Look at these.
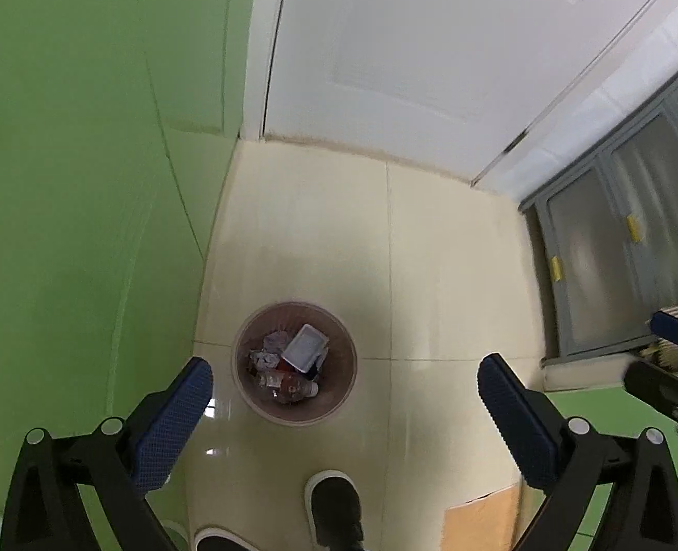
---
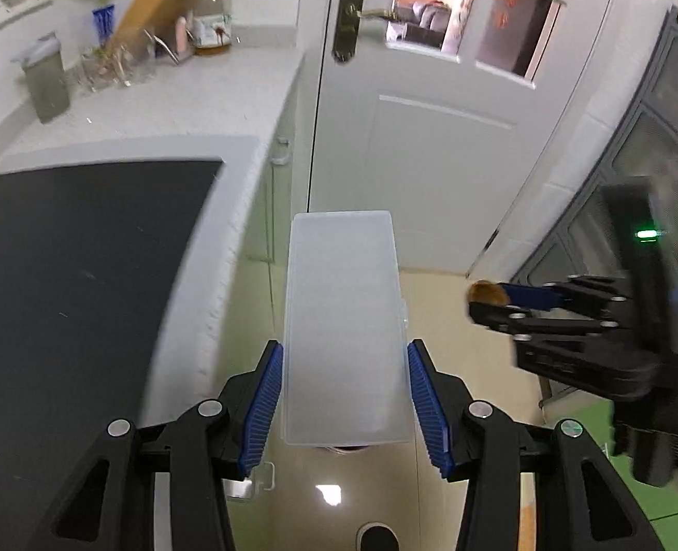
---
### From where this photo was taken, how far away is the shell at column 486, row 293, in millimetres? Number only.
238

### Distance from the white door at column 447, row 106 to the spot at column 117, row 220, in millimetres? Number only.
795

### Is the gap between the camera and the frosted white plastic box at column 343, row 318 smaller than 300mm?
Yes.

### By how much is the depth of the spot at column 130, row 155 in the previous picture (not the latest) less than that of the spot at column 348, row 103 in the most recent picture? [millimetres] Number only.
515

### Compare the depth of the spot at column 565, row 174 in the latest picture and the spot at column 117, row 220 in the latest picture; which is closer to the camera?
spot at column 117, row 220 in the latest picture

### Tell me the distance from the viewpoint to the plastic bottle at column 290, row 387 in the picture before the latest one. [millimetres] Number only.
614

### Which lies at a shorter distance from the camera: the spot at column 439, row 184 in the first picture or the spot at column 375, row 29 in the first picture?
spot at column 375, row 29 in the first picture

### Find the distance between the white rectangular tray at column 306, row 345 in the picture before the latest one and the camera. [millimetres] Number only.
631

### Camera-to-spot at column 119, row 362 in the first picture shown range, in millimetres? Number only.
244

